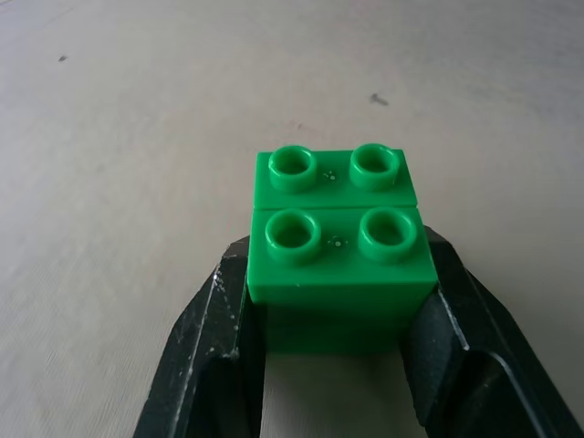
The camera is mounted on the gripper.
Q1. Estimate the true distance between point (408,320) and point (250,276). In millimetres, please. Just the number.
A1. 34

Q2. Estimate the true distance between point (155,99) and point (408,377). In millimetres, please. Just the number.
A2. 141

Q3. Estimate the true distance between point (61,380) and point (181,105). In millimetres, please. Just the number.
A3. 108

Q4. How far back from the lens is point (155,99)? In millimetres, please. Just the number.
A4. 152

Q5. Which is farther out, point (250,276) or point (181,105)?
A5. point (181,105)

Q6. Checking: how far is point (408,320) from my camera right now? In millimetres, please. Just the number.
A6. 74

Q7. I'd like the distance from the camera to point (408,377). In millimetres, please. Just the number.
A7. 76

